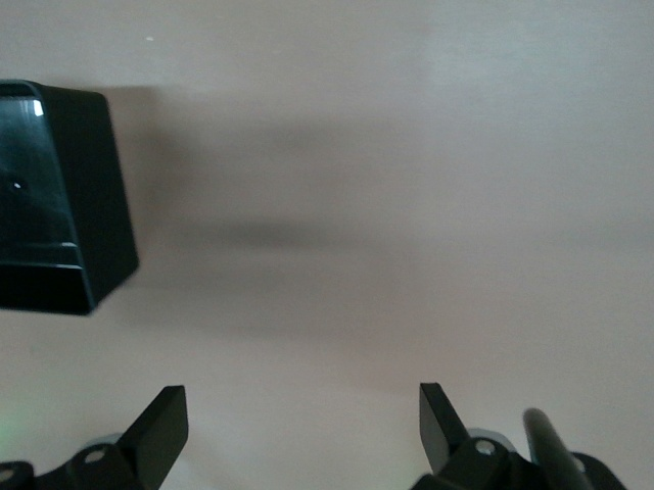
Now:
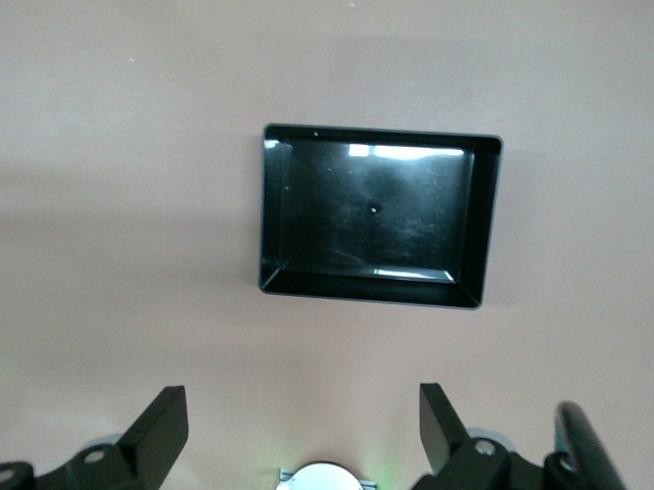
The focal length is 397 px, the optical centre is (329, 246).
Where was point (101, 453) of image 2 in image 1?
on the gripper
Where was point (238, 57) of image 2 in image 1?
[310, 21]
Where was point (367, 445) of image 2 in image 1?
out of view
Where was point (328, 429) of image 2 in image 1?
out of view
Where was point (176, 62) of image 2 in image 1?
[215, 42]
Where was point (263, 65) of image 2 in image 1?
[350, 29]
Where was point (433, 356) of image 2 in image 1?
[615, 423]
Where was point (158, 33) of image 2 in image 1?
out of view
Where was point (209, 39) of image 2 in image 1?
out of view
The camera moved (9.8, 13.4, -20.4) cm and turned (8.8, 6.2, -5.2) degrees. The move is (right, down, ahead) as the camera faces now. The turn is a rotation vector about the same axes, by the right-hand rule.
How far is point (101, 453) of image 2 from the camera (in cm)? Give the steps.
Same point in image 1: it moves with the camera, so can't triangulate
Depth ≈ 10.4 cm
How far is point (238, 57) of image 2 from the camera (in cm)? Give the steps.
Same point in image 1: (310, 21)
Lens distortion: small
With the camera's turn undone = (310, 21) rotated by (-8.8, -6.2, 5.2) degrees = (286, 92)
Disparity in x = 286 - 238 = 48 px
Pixels from centre = 286 - 329 = -43 px
Depth = (focal length · move right - pixels from centre · move ahead) / disparity = (397 · 9.8 - (-43) · (-20.4)) / 48 = (3890.6 - 877.2) / 48 = 3013.4 / 48 = 62.8 cm
